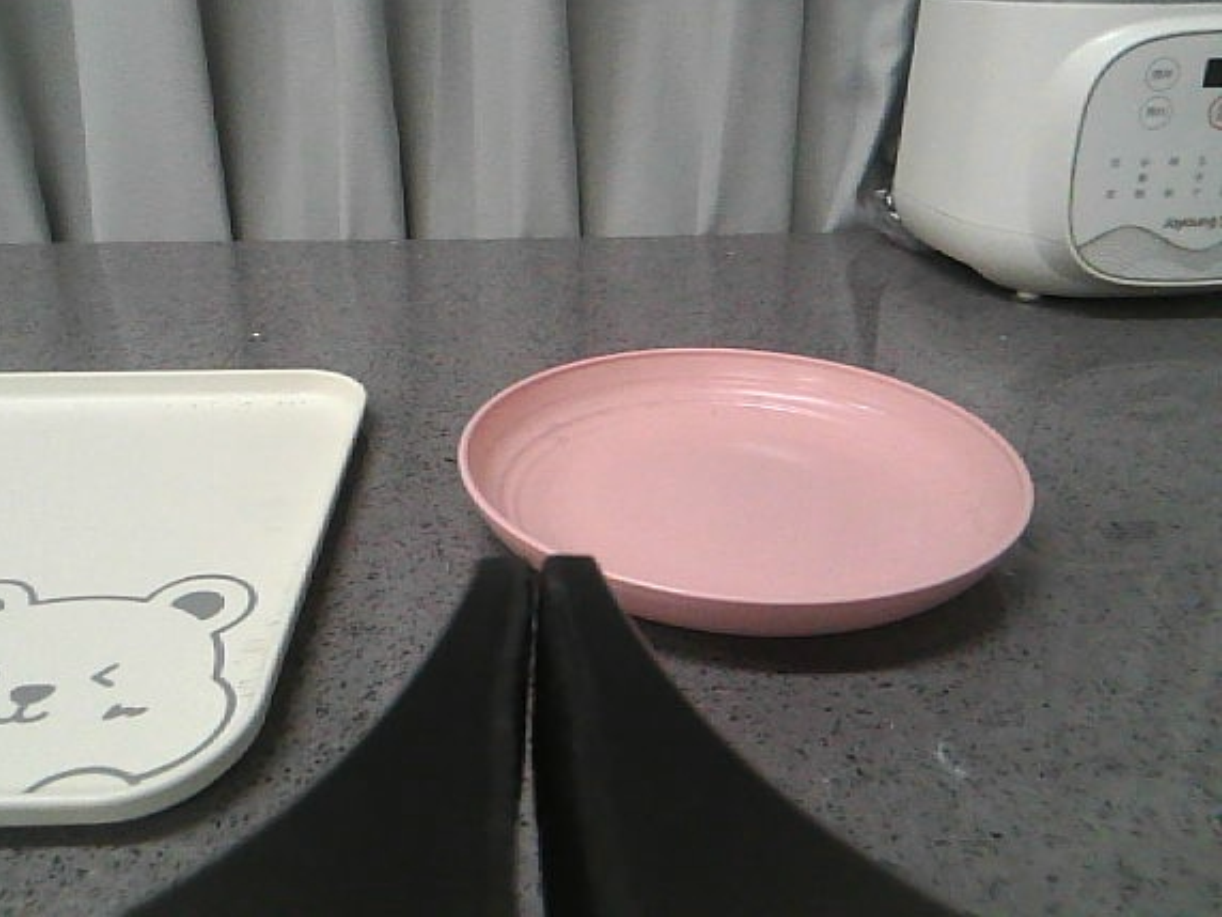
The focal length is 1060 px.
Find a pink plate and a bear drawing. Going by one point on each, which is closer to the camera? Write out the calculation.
Pink plate: at (748, 490), depth ≈ 39.5 cm
Bear drawing: at (18, 691), depth ≈ 29.8 cm
Comparison: 29.8 < 39.5
Closer: bear drawing
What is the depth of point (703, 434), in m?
0.435
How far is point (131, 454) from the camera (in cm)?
43.3
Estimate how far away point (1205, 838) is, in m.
0.250
